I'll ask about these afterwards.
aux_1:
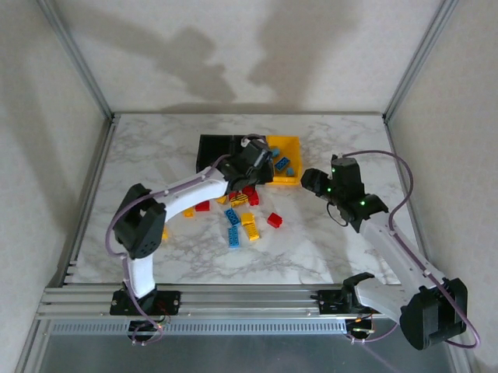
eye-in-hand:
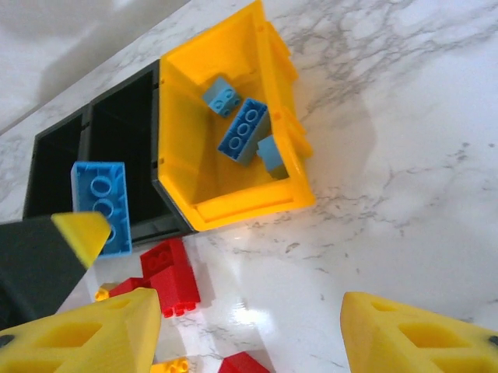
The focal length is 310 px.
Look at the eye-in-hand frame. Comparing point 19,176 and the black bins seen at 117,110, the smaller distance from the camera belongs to the black bins seen at 117,110.
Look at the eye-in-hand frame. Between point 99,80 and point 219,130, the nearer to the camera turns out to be point 219,130.
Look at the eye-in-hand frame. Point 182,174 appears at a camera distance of 0.286 meters.
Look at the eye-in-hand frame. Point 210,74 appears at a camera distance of 0.335 meters.
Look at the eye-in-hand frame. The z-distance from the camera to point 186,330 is 0.310 meters.
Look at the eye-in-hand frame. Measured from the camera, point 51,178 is 0.422 meters away.
